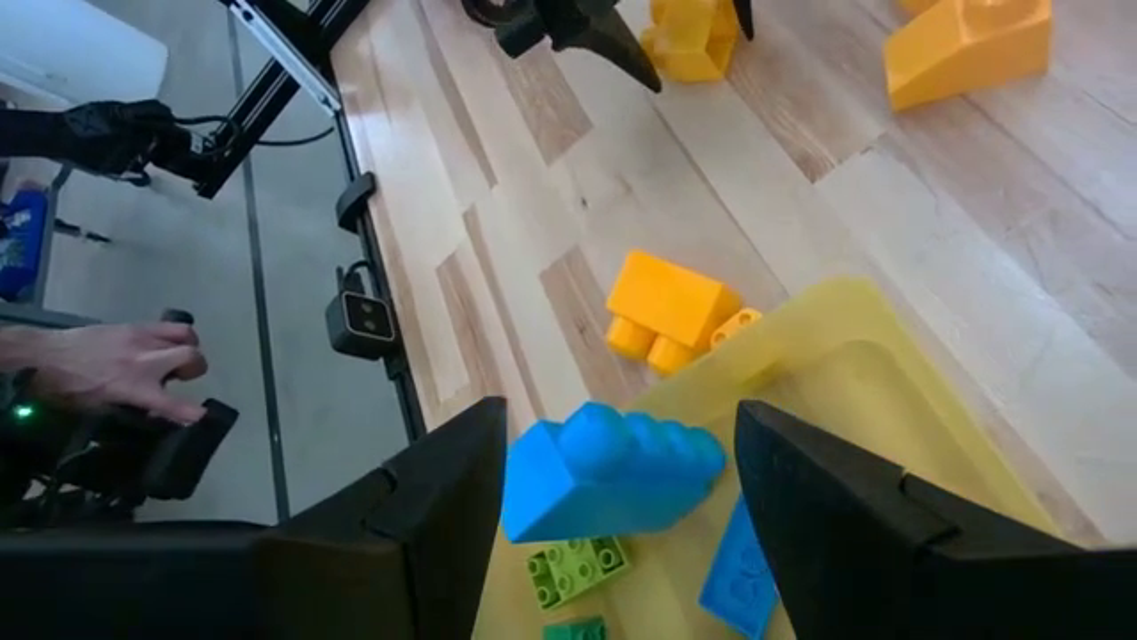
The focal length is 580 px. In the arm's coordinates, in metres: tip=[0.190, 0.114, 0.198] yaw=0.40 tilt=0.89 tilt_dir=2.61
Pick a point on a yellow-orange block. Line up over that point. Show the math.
Yellow-orange block: at (668, 304)
Spot straight below the gripper: (859, 478)
Error right in the image ~ -0.078 m
Error up in the image ~ 0.094 m
Image right, in the arm's axes = (cos(yaw), sin(yaw)) = (cos(0.40), sin(0.40)) = (0.921, 0.389)
Image up, in the arm's axes = (-sin(yaw), cos(yaw)) = (-0.389, 0.921)
Move = error right * image right + error up * image up = -0.078 * (0.921, 0.389) + 0.094 * (-0.389, 0.921) = (-0.108, 0.056) m
Target = tip + move = (0.190, 0.114) + (-0.108, 0.056) = (0.082, 0.170) m
Length of the move = sqrt((-0.108)**2 + 0.056**2) = 0.122 m
Lined up before moving (within 0.02 m)? 0.122 >= 0.02, so no
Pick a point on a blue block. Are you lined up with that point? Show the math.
Blue block: at (610, 472)
Spot straight below the gripper: (859, 478)
Error right in the image ~ -0.065 m
Error up in the image ~ -0.001 m
Image right, in the arm's axes = (cos(yaw), sin(yaw)) = (cos(0.40), sin(0.40)) = (0.921, 0.389)
Image up, in the arm's axes = (-sin(yaw), cos(yaw)) = (-0.389, 0.921)
Move = error right * image right + error up * image up = -0.065 * (0.921, 0.389) + (-0.001) * (-0.389, 0.921) = (-0.059, -0.026) m
Target = tip + move = (0.190, 0.114) + (-0.059, -0.026) = (0.131, 0.088) m
Length of the move = sqrt((-0.059)**2 + (-0.026)**2) = 0.064 m
Lined up (within 0.02 m)? 0.064 >= 0.02, so no
